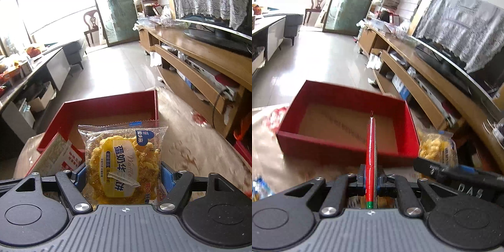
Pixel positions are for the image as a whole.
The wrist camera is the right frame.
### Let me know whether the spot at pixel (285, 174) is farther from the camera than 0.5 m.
No.

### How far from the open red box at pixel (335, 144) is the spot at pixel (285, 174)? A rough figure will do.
0.11 m.

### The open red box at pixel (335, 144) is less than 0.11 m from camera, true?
No.

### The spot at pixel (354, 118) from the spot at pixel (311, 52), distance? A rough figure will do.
1.25 m.

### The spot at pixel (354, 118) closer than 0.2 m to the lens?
No.

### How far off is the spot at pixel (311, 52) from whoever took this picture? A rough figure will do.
1.20 m.

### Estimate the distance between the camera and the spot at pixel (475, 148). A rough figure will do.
0.47 m.

